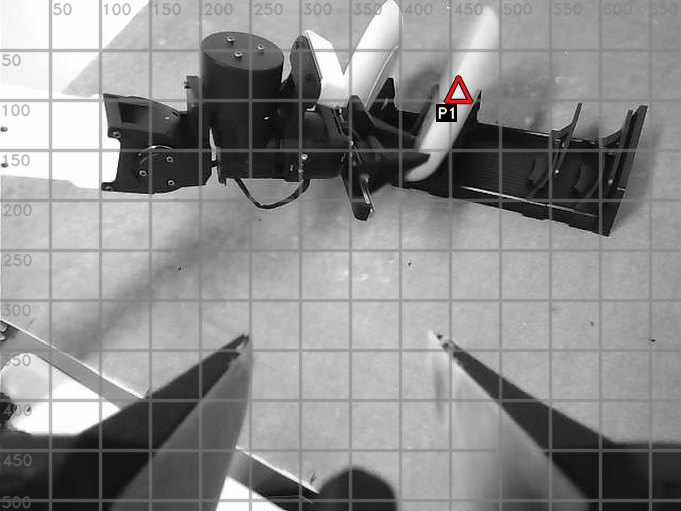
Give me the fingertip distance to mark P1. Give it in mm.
about 374 mm
